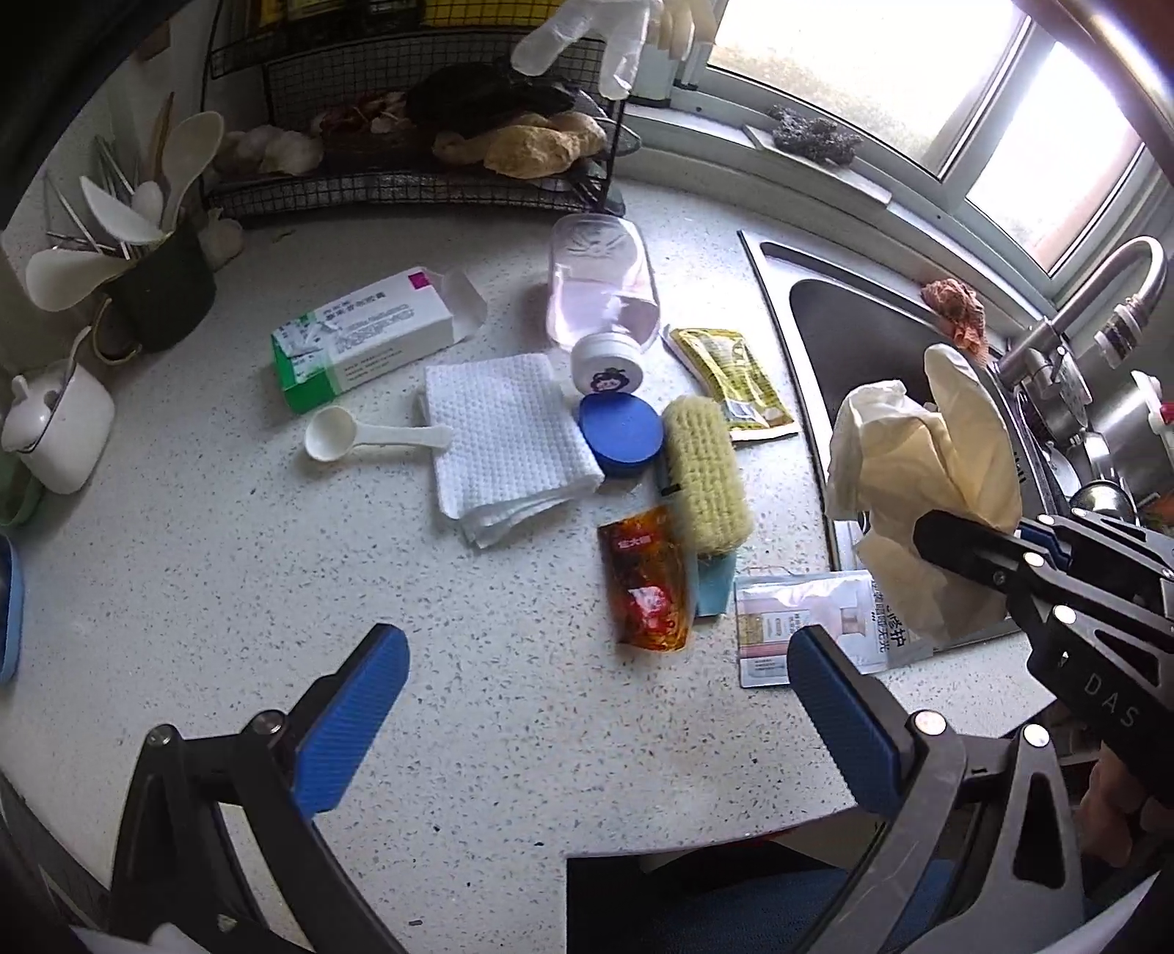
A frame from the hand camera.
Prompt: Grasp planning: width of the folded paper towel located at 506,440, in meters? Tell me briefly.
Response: About 0.076 metres, judging by the image.

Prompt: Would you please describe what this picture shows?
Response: It shows a kitchen counter beside a sink and window, with a box, a spoon, a folded white cloth, a bottle and several packets on it, while a gripper on the right holds a cream-coloured glove.

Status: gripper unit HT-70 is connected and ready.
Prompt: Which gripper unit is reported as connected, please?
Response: The connected gripper unit is HT-70.

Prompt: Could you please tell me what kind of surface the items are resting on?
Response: They are resting on a pale, speckled kitchen countertop.

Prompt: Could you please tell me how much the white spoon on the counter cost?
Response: I'm sorry, but I can't tell the spoon's price from the photo.

